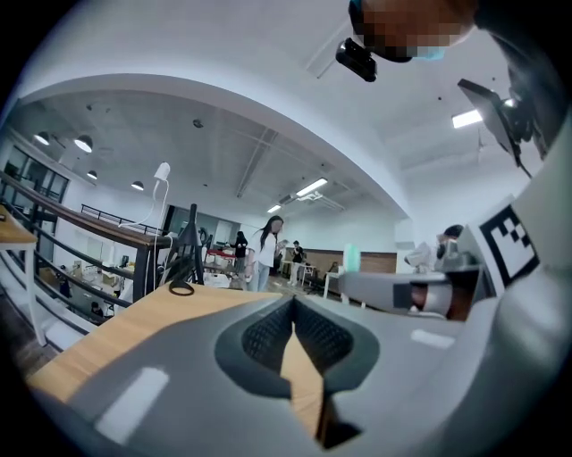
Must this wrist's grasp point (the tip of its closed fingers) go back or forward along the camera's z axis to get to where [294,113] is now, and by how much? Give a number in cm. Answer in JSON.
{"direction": "forward", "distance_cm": 86.0}

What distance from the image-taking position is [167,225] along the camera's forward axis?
442.3 centimetres

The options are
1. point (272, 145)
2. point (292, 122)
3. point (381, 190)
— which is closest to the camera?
point (292, 122)

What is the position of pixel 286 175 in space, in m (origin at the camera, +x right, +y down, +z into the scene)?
(-0.059, -1.631, 3.964)

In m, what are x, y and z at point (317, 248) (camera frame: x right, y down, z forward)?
(1.035, 0.716, 4.650)

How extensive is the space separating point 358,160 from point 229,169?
3.945 m

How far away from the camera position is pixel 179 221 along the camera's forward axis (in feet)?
15.288

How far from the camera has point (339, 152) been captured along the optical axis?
3.956ft

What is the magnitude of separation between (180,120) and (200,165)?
73.78 inches

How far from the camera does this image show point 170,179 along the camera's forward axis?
412.5 centimetres

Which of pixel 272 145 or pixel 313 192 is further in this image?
pixel 313 192

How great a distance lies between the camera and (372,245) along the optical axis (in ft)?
10.073

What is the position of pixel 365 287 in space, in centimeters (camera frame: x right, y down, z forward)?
(6.7, 5.2, 10.2)

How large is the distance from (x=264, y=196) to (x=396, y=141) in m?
4.985

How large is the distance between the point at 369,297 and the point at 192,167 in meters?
5.591

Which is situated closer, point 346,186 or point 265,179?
point 346,186

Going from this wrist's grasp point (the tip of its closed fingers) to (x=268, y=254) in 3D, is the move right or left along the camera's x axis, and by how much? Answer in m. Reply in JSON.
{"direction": "left", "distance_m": 0.249}

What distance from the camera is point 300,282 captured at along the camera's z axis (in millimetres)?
4714

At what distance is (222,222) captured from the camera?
5.143 m

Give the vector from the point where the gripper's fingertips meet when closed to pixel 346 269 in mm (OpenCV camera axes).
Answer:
(56, -8, 29)

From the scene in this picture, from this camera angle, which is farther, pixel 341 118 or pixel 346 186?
pixel 346 186

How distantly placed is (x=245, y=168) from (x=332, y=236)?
3507mm

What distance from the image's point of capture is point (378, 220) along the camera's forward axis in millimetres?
3069

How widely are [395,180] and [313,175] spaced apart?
2.208 m

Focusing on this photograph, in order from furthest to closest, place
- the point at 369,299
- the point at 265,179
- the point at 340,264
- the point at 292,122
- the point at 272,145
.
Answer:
the point at 265,179 → the point at 340,264 → the point at 272,145 → the point at 292,122 → the point at 369,299

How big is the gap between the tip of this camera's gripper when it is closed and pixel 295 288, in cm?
430.3

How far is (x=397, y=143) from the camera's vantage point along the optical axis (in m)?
1.898
